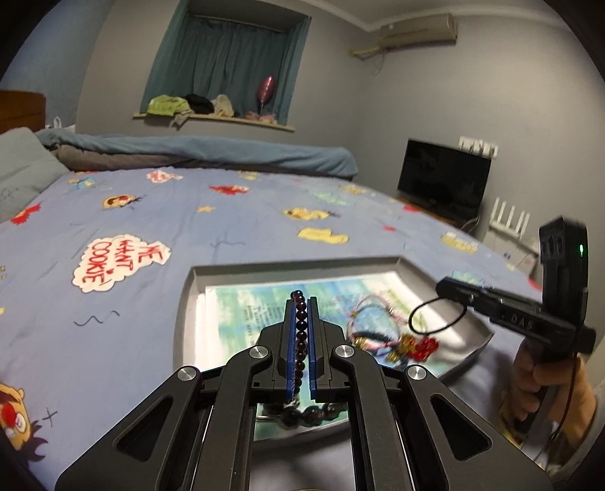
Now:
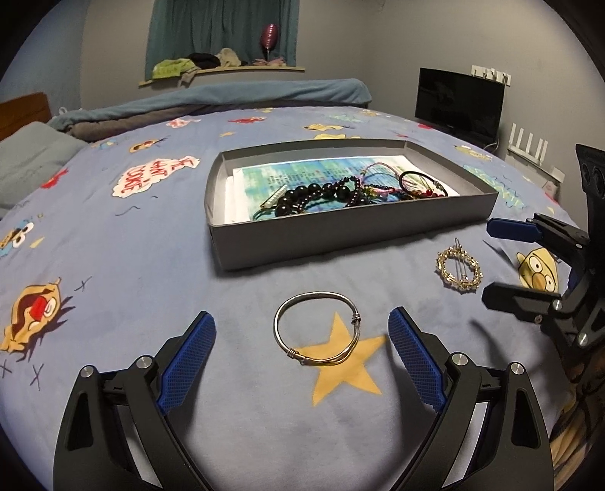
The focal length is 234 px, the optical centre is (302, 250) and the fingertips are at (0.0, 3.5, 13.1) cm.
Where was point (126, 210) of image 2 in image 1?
[86, 320]
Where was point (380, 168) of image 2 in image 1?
[372, 300]
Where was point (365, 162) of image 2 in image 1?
[354, 288]
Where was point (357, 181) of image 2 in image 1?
[346, 326]
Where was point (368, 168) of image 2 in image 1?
[360, 304]
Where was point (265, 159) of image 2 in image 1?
[243, 279]
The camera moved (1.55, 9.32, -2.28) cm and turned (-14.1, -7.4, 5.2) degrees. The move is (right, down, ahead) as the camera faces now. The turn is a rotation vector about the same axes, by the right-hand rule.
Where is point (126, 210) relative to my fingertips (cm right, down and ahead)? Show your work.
Match in image 1: (86, 320)
Lens distortion: too large to triangulate
Estimated depth ≈ 21.5 cm
Right of the camera ≈ -20.7 cm
Down from the camera ≈ -4.7 cm
From the fingertips = (right, down, depth) - fingertips = (-20.7, -4.7, 21.5) - (0.0, 3.5, 13.1) = (-20.7, -8.2, 8.4) cm
Between the fingers? no
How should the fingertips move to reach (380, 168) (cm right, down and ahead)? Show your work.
Match in image 1: (372, 300)
Lens distortion: too large to triangulate
Estimated depth ≈ 29.6 cm
Right of the camera ≈ 10.8 cm
Down from the camera ≈ -11.3 cm
From the fingertips = (right, down, depth) - fingertips = (10.8, -11.3, 29.6) - (0.0, 3.5, 13.1) = (10.8, -14.8, 16.5) cm
Between the fingers? no
